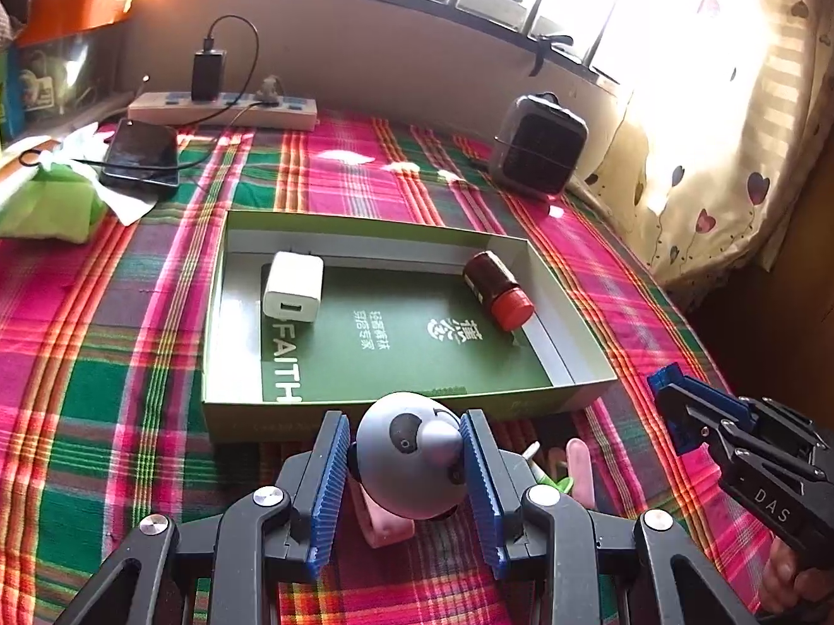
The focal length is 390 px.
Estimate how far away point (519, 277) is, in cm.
32.5
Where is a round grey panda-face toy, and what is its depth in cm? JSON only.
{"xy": [412, 464], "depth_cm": 11.1}
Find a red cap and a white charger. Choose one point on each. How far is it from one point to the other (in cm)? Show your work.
Red cap: pixel (514, 310), depth ~ 26.1 cm
White charger: pixel (293, 287), depth ~ 21.7 cm
Difference across the image ~ 14.0 cm
Depth difference = 26.1 - 21.7 = 4.4 cm
Total distance = sqrt(difference across the image**2 + depth difference**2) = sqrt(14.0**2 + 4.4**2) = 14.7 cm
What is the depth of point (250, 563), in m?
0.06
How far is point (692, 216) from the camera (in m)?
0.57
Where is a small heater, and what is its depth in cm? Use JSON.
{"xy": [538, 142], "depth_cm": 44.6}
